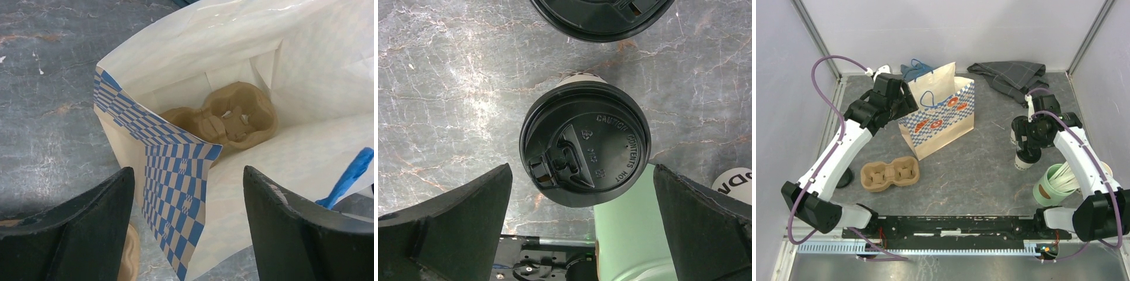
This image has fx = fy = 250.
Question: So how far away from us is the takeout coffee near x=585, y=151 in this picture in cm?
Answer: 16.3

